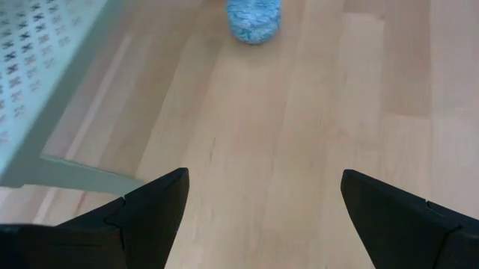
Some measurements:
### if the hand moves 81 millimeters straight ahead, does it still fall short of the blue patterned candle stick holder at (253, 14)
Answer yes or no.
Yes.

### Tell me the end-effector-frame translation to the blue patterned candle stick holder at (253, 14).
Right by 2 millimeters; up by 91 millimeters; forward by 193 millimeters.

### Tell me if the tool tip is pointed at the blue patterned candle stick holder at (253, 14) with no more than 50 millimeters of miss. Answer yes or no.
No.

